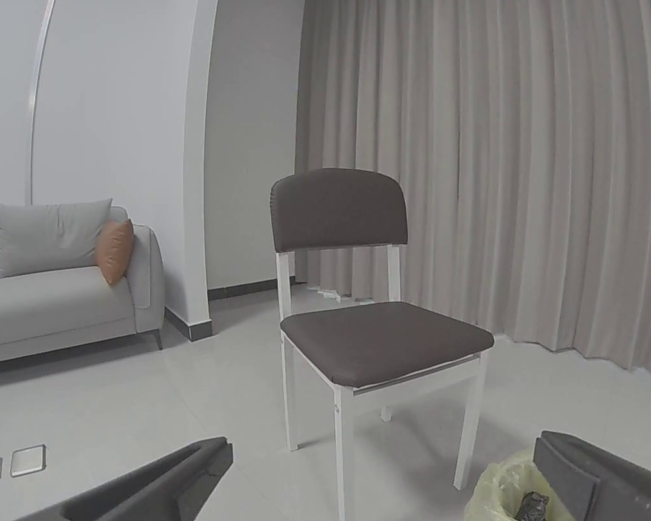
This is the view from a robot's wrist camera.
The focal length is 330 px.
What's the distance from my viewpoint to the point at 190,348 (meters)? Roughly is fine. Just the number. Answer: 1.67
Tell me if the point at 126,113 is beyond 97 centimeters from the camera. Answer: yes
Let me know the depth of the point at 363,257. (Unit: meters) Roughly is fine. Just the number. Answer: 2.42
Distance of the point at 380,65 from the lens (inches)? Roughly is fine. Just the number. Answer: 87
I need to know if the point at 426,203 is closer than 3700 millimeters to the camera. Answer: yes
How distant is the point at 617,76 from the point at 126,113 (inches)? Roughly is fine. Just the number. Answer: 113
